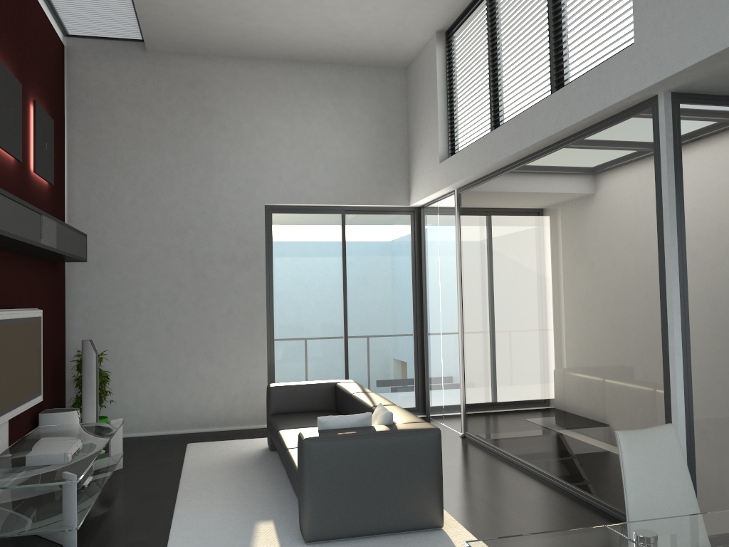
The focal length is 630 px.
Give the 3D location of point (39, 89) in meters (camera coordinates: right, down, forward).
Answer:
(-3.18, -1.80, 6.18)

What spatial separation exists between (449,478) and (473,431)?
141cm

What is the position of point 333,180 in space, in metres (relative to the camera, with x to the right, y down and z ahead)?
(-0.39, -1.17, 7.92)

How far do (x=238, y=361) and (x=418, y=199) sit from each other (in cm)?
294

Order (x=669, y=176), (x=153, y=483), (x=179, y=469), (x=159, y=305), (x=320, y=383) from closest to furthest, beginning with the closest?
(x=669, y=176) < (x=153, y=483) < (x=179, y=469) < (x=320, y=383) < (x=159, y=305)

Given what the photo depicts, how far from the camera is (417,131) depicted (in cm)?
778

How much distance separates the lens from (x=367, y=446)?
156 inches

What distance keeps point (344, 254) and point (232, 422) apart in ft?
8.05

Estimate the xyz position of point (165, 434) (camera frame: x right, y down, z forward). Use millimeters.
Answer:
(-2299, 1855, 7295)

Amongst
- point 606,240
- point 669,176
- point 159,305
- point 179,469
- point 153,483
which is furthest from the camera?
point 159,305

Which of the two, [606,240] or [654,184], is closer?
[654,184]

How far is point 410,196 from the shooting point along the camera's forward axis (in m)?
8.09

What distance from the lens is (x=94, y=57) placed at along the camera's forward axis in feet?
24.1

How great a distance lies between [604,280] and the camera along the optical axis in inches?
171

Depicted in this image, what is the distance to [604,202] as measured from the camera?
434cm

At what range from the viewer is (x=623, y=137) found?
13.6 feet

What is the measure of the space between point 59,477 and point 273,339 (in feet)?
12.7

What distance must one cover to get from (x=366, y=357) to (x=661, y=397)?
4.60 m

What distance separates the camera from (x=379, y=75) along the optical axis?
26.6 ft

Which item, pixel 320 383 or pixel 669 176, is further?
pixel 320 383

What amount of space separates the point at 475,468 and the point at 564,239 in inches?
85.6

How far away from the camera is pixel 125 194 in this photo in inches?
289

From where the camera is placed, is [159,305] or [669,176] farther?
[159,305]
